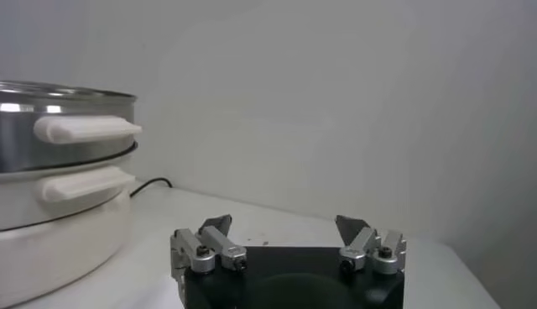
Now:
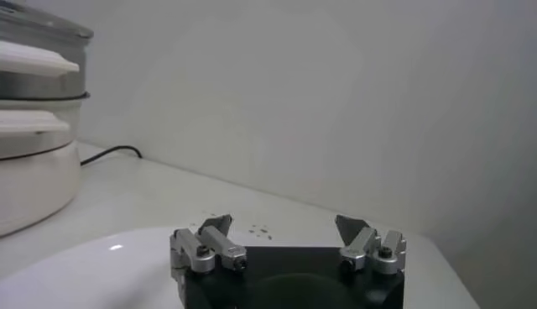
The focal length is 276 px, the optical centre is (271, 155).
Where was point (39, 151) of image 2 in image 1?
[107, 199]
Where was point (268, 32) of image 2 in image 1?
[284, 66]
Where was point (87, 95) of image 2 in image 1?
[136, 144]
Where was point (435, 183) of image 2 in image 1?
[449, 193]
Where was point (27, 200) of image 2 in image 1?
[99, 242]
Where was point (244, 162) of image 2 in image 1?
[269, 185]
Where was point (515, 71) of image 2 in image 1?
[513, 89]
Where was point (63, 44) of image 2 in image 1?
[122, 107]
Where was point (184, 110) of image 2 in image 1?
[209, 141]
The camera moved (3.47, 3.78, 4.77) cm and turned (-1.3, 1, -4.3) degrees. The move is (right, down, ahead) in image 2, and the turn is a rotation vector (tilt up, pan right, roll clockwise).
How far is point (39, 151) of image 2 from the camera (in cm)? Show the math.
Same point in image 1: (107, 199)
Lens distortion: small
Without the rotation = (107, 199) rotated by (1.3, -1, 4.3) degrees = (98, 180)
Parallax in x = 98 − 39 = 59 px
Pixels from centre = 98 − 271 = -173 px
Depth = (focal length × move right − pixels from centre × move ahead) ÷ parallax = (276 × 3.47 − (-173) × 4.77) ÷ 59 = (957.72 − (-825.21)) ÷ 59 = 1782.93 ÷ 59 = 30.2 cm
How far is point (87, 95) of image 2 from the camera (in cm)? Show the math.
Same point in image 1: (136, 144)
Lens distortion: small
Without the rotation = (136, 144) rotated by (1.3, -1, 4.3) degrees = (131, 127)
Parallax in x = 131 − 87 = 44 px
Pixels from centre = 131 − 271 = -140 px
Depth = (focal length × move right − pixels from centre × move ahead) ÷ parallax = (276 × 3.47 − (-140) × 4.77) ÷ 44 = (957.72 − (-667.8)) ÷ 44 = 1625.52 ÷ 44 = 36.9 cm
